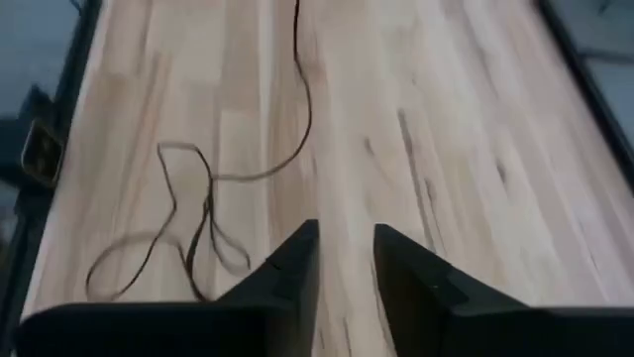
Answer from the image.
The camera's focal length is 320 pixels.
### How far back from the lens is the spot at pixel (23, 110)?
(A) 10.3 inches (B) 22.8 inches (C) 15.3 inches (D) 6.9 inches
(A)

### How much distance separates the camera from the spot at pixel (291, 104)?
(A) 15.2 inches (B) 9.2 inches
(A)

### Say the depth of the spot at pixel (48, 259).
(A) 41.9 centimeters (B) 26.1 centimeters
(B)

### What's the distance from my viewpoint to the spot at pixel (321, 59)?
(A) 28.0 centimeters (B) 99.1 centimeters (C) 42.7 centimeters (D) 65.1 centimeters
(C)

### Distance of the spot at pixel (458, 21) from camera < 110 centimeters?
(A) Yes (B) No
(A)

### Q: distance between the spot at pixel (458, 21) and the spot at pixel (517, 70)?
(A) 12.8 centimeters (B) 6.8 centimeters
(A)

